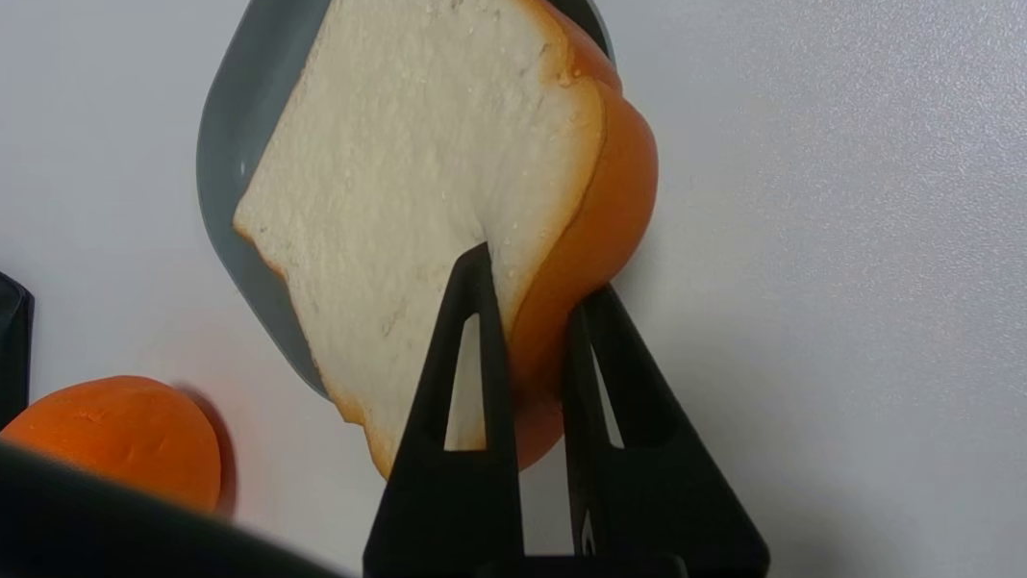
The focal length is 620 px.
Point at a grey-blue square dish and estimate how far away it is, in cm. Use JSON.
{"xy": [274, 36], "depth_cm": 19.8}
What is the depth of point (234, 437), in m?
0.244
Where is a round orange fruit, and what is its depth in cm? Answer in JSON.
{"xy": [120, 425], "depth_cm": 21.2}
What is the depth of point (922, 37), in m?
0.121
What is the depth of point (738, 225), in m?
0.141
